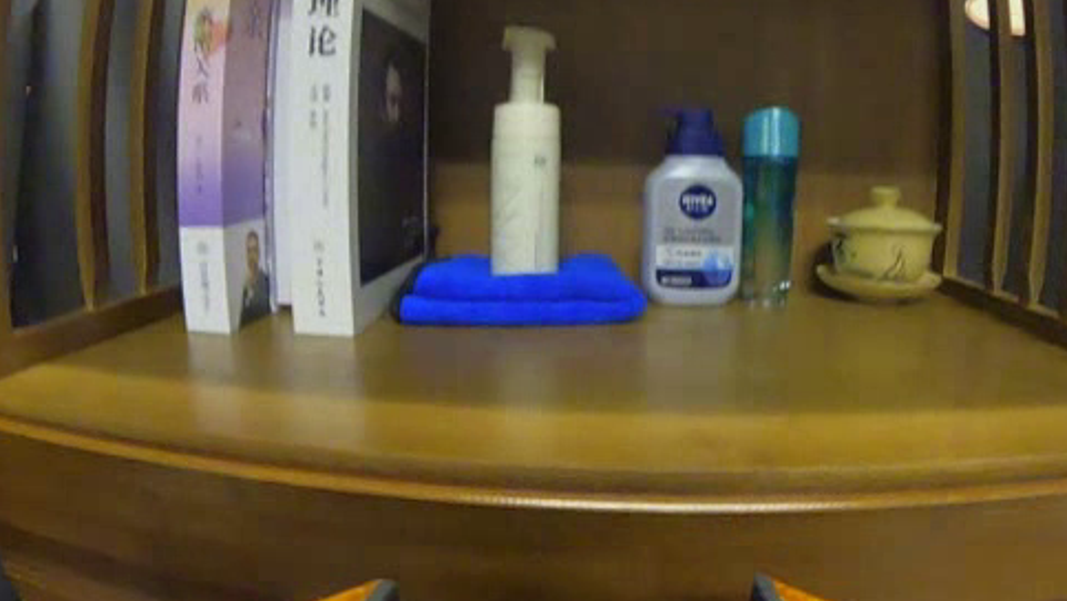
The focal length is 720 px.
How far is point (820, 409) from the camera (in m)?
0.254
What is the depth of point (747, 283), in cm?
44.7
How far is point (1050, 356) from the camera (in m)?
0.314
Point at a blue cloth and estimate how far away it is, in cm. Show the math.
Pixel: (582, 294)
Edges: (411, 289), (637, 289)
Size in pixels = 637 - 411 = 226 px
Physical size ≈ 12.0 cm
Distance from the camera = focal length · physical size / size in pixels = 720 · 12.0 / 226 = 38.2 cm
